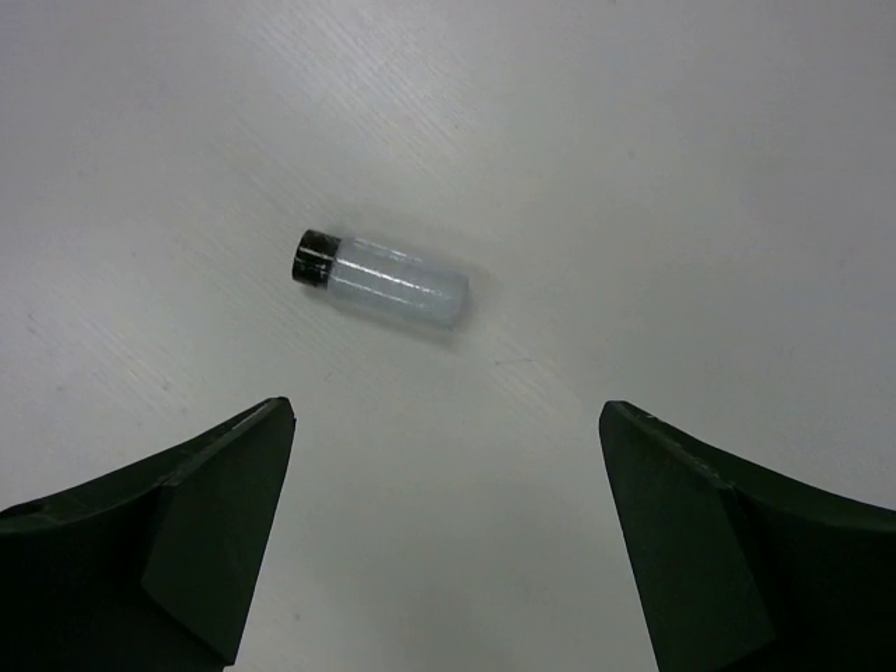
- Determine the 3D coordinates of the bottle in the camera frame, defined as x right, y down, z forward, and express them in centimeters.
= -3.9, -3.1, 28.2
